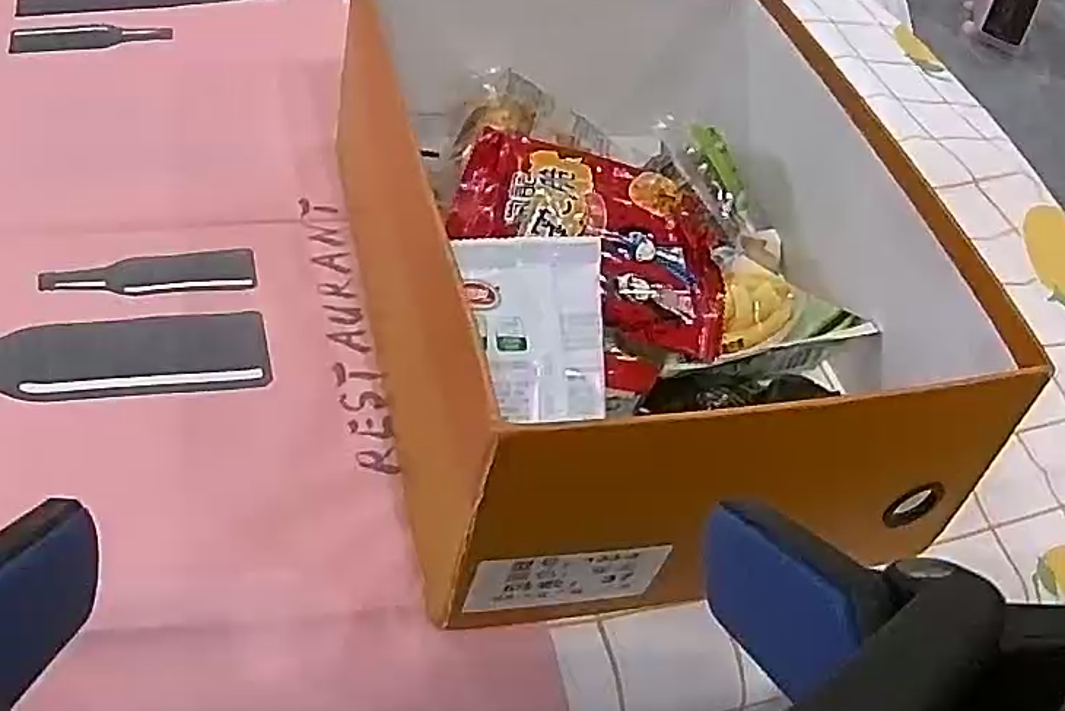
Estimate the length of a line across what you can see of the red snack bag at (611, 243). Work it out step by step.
Actual size ≈ 11.7 cm
Edge pixels: (456, 188), (723, 283)
Apparent size = √((723 − 456)² + (283 − 188)²) = 283 px
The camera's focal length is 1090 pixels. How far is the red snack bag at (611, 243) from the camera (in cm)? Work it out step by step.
Distance from the camera = focal length × actual size ÷ apparent size = 1090 × 11.7 ÷ 283 = 45.1 cm
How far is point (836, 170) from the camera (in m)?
0.462
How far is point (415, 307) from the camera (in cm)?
37.9
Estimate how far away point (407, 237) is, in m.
0.383
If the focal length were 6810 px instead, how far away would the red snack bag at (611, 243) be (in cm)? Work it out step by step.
Distance from the camera = focal length × actual size ÷ apparent size = 6810 × 11.7 ÷ 283 = 281.5 cm
